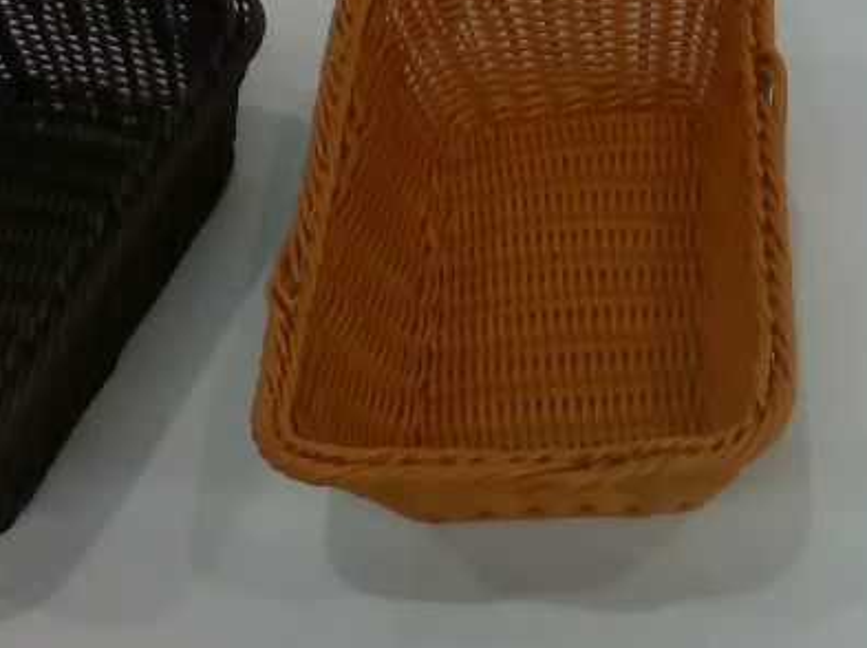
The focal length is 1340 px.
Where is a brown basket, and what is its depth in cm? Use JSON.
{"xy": [537, 225], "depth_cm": 60.7}
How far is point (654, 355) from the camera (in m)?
0.563
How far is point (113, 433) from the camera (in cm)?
58.4
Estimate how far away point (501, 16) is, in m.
0.605
